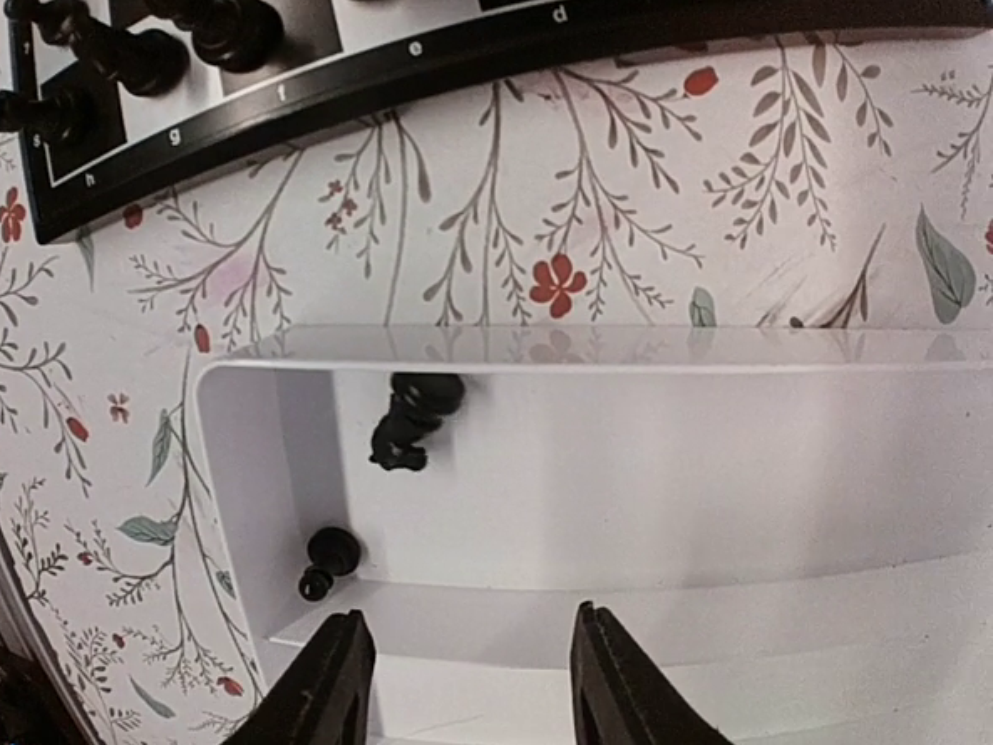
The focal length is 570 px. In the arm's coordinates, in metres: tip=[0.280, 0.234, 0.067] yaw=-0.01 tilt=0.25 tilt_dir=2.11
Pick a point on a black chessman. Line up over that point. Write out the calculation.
Black chessman: at (426, 399)
Spot straight below the gripper: (494, 487)
Offset right in the picture ≈ -0.015 m
Offset up in the picture ≈ 0.030 m
Picture right, in the arm's axes = (cos(yaw), sin(yaw)) = (cos(-0.01), sin(-0.01)) = (1.000, -0.010)
Picture up, in the arm's axes = (-sin(yaw), cos(yaw)) = (0.010, 1.000)
Move = offset right * picture right + offset up * picture up = -0.015 * (1.000, -0.010) + 0.030 * (0.010, 1.000) = (-0.015, 0.030) m
Target = tip + move = (0.280, 0.234) + (-0.015, 0.030) = (0.265, 0.264) m
Distance to move = sqrt((-0.015)^2 + 0.030^2) = 0.034 m
Already lined up (within 0.02 m)? 0.034 >= 0.02, so no
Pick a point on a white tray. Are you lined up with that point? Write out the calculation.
White tray: at (771, 498)
Spot straight below the gripper: (494, 487)
Offset right in the picture ≈ 0.079 m
Offset up in the picture ≈ -0.004 m
Picture right, in the arm's axes = (cos(yaw), sin(yaw)) = (cos(-0.01), sin(-0.01)) = (1.000, -0.010)
Picture up, in the arm's axes = (-sin(yaw), cos(yaw)) = (0.010, 1.000)
Move = offset right * picture right + offset up * picture up = 0.079 * (1.000, -0.010) + (-0.004) * (0.010, 1.000) = (0.079, -0.005) m
Target = tip + move = (0.280, 0.234) + (0.079, -0.005) = (0.359, 0.229) m
Distance to move = sqrt(0.079^2 + (-0.005)^2) = 0.079 m
Lined up (within 0.02 m)? 0.079 >= 0.02, so no
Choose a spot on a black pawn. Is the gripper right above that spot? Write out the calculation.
Black pawn: at (332, 548)
Spot straight below the gripper: (494, 487)
Offset right in the picture ≈ -0.046 m
Offset up in the picture ≈ -0.018 m
Picture right, in the arm's axes = (cos(yaw), sin(yaw)) = (cos(-0.01), sin(-0.01)) = (1.000, -0.010)
Picture up, in the arm's axes = (-sin(yaw), cos(yaw)) = (0.010, 1.000)
Move = offset right * picture right + offset up * picture up = -0.046 * (1.000, -0.010) + (-0.018) * (0.010, 1.000) = (-0.046, -0.018) m
Target = tip + move = (0.280, 0.234) + (-0.046, -0.018) = (0.234, 0.216) m
Distance to move = sqrt((-0.046)^2 + (-0.018)^2) = 0.049 m
Lined up (within 0.02 m)? 0.049 >= 0.02, so no
